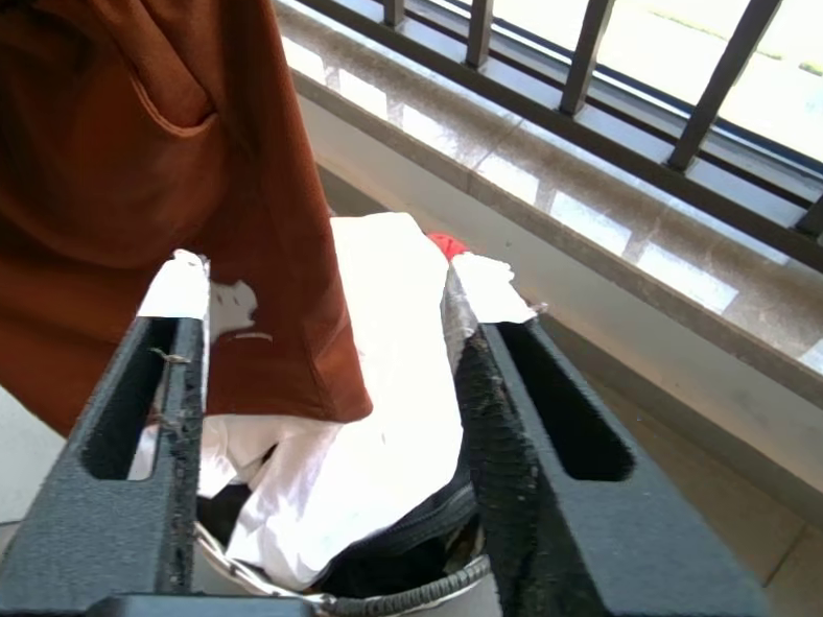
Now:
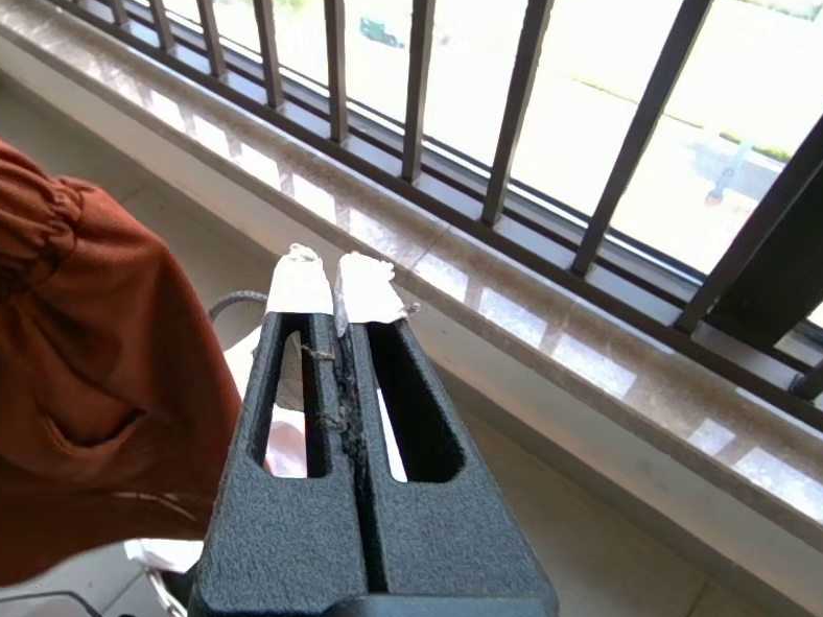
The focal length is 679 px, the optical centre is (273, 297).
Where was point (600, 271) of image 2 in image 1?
[703, 166]
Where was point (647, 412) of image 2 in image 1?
[755, 331]
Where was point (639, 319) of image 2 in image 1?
[751, 222]
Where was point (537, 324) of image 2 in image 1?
[620, 230]
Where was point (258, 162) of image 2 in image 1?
[300, 55]
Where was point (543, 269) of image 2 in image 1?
[633, 165]
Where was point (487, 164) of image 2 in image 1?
[569, 49]
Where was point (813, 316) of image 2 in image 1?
out of view
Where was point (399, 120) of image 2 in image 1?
[465, 2]
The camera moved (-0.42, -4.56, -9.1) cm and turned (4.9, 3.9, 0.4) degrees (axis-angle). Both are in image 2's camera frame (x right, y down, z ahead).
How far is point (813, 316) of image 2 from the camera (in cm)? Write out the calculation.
Same point in image 1: out of view, so can't triangulate
Depth by eye ≈ 69.2 cm
